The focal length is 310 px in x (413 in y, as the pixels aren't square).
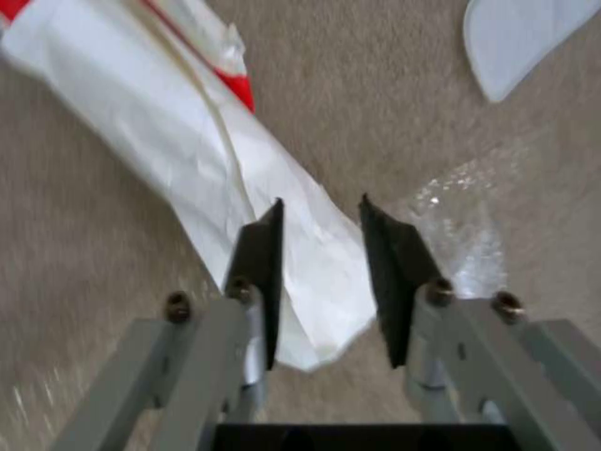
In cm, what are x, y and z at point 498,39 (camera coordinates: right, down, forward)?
(19.7, -14.2, 30.6)

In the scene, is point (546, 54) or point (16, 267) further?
point (546, 54)

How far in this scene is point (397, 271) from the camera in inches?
3.62

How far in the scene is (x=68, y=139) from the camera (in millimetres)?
196

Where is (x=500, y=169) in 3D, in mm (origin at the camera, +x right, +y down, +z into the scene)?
(210, -46, 321)

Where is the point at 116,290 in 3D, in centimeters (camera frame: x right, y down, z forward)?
(-12.7, 3.2, 20.9)

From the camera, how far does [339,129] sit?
259 mm

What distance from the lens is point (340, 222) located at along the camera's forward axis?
0.205 m

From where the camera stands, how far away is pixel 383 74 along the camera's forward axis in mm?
270

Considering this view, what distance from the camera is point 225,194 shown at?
0.165 m

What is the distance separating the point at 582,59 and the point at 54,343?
55.1 centimetres

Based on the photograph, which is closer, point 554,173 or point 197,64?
point 197,64

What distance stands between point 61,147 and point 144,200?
0.178 feet

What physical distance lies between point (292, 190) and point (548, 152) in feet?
1.100

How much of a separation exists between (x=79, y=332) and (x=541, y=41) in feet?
1.540

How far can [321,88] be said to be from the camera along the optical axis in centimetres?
25.2

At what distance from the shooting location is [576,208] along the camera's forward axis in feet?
1.196

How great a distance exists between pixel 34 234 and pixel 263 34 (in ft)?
0.612

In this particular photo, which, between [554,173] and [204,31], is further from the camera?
[554,173]

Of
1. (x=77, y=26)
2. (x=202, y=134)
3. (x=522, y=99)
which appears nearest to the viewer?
(x=77, y=26)

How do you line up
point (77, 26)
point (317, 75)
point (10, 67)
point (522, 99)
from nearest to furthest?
point (77, 26), point (10, 67), point (317, 75), point (522, 99)

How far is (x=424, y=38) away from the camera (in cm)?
28.2

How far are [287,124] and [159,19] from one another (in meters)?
0.111
